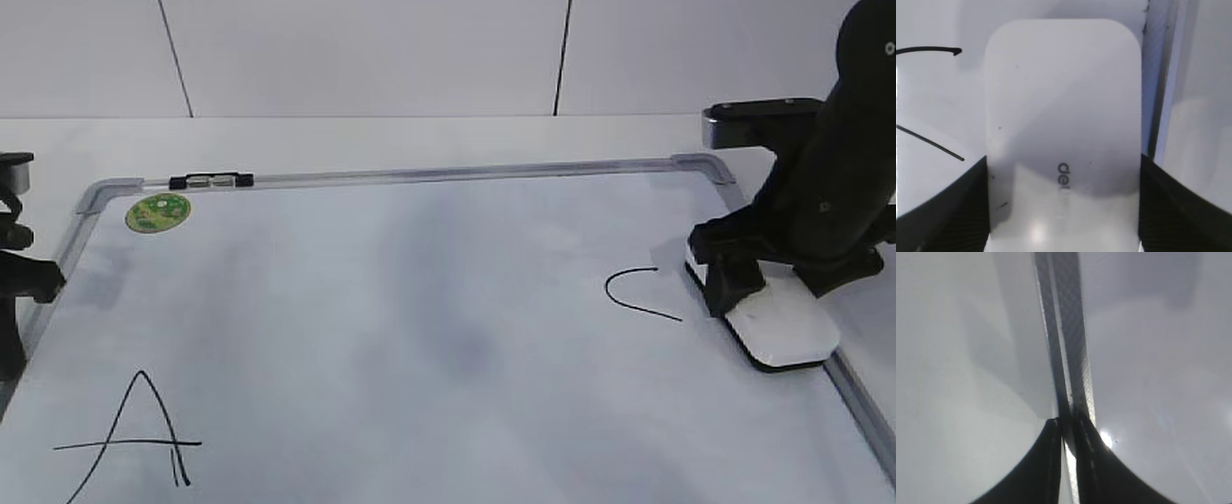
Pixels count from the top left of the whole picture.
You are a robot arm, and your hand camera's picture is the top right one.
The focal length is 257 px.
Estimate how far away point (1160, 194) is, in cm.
8.6
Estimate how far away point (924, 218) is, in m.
0.07
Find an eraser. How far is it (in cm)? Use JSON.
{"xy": [1063, 120], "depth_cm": 9.9}
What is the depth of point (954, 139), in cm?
14.1
